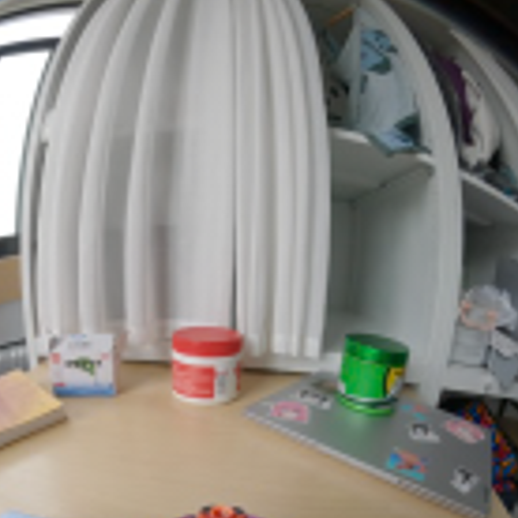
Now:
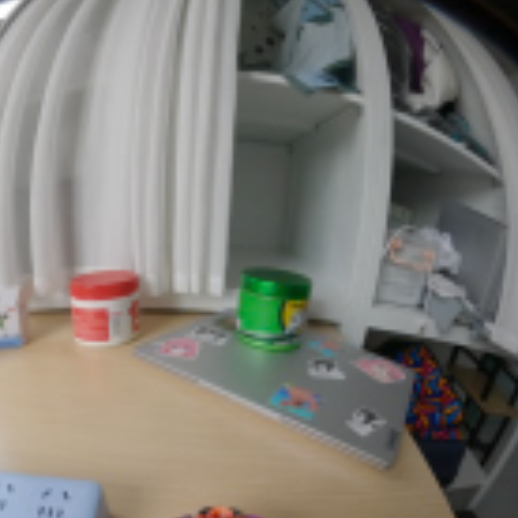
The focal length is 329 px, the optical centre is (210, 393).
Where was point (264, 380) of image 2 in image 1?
[376, 445]
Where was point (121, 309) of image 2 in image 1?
[228, 368]
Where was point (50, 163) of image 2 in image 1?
[145, 206]
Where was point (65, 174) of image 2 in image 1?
[159, 221]
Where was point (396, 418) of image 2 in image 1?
[485, 475]
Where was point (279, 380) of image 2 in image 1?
[388, 445]
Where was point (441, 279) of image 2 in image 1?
[501, 337]
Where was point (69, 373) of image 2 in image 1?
[176, 430]
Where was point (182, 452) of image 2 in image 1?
[315, 515]
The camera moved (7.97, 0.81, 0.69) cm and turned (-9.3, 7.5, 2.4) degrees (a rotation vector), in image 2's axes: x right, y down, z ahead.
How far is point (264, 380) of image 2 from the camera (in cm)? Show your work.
Match in image 1: (376, 445)
Lens distortion: too large to triangulate
Estimated depth: about 33.7 cm
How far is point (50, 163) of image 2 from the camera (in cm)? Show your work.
Match in image 1: (145, 206)
Lens distortion: too large to triangulate
Estimated depth: about 36.0 cm
